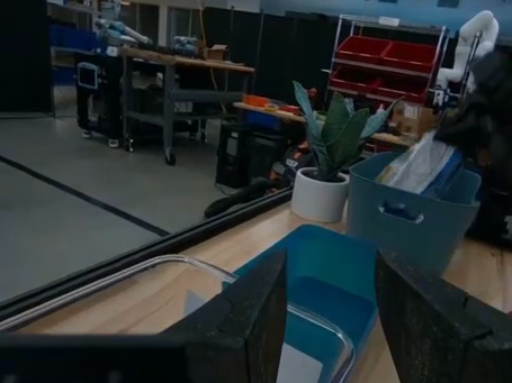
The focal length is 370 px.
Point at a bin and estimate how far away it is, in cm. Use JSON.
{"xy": [415, 225], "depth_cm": 48.6}
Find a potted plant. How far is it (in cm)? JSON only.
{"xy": [335, 138], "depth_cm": 60.6}
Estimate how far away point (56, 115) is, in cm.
496.8
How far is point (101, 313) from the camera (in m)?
0.339
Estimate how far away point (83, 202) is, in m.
2.692
